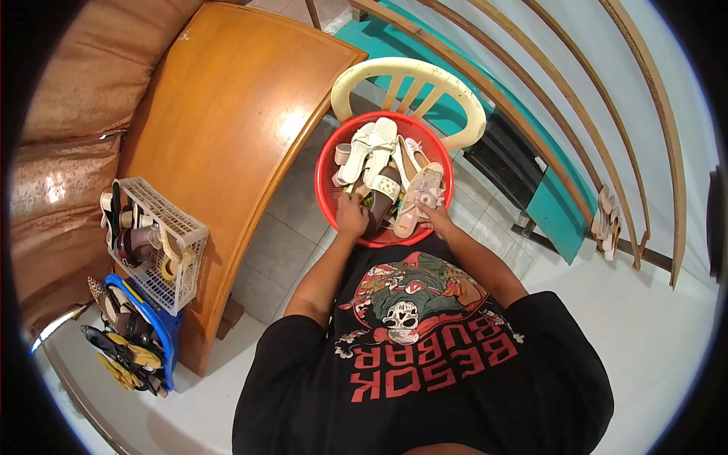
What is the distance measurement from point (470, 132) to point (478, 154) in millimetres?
198

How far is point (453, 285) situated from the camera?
0.32 meters

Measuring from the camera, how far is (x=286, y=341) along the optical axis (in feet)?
0.93

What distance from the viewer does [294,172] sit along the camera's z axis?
50.81 inches

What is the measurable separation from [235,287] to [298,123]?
4.332ft

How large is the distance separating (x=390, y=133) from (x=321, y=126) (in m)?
0.70

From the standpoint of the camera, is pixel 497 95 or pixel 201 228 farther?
pixel 201 228

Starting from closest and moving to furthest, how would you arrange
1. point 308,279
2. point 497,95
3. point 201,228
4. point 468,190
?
point 308,279
point 497,95
point 201,228
point 468,190

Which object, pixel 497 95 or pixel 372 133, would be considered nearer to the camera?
pixel 497 95

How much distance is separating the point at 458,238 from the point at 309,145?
1.04 m

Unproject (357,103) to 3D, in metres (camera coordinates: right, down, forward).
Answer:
(-0.075, -0.715, 1.237)

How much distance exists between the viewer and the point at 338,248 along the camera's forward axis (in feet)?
1.83

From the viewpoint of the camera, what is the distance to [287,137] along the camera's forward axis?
1.878ft

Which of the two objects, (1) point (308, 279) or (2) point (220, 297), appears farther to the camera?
(2) point (220, 297)

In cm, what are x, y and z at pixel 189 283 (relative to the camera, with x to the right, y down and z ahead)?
(-63.2, 20.7, 62.2)

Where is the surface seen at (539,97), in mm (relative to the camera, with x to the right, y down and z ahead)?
(568, -427, 535)

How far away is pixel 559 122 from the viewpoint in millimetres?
547

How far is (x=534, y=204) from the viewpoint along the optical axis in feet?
2.68

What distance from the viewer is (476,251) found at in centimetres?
46.1

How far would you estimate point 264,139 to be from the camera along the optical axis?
1.855 ft

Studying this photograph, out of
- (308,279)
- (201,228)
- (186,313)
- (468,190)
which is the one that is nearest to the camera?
(308,279)

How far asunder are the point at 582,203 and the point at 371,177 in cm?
82.5

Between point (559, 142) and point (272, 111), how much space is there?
1.10m
